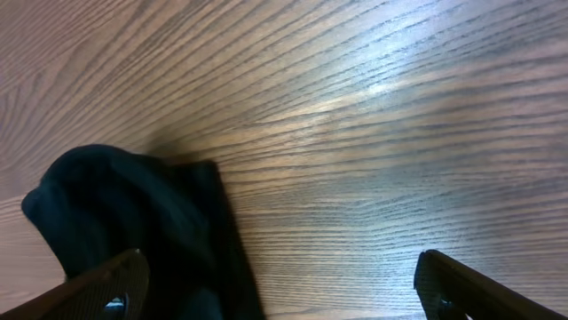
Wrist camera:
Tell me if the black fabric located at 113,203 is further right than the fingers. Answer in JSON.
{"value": false}
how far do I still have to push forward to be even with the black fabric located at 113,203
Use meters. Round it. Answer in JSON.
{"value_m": 0.11}
